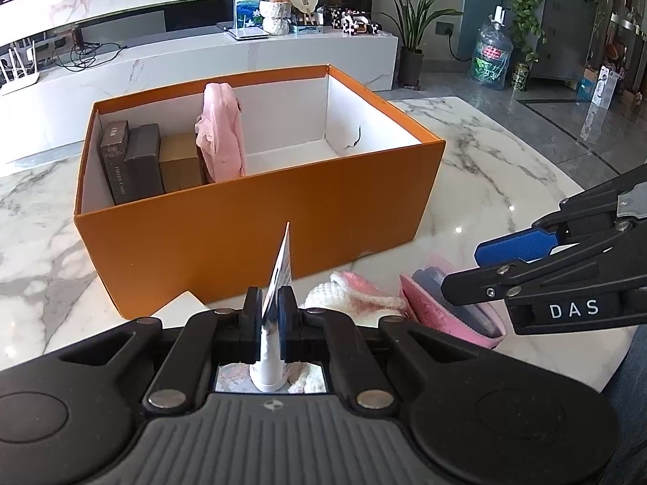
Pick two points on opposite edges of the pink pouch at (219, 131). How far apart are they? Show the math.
Real span ~ 4.8 cm
Opposite edges: (197, 134), (242, 130)
Apparent span = sqrt((242 - 197)**2 + (134 - 130)**2) = 45 px
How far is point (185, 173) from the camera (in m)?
0.37
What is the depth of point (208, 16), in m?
1.52
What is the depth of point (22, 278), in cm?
30.6
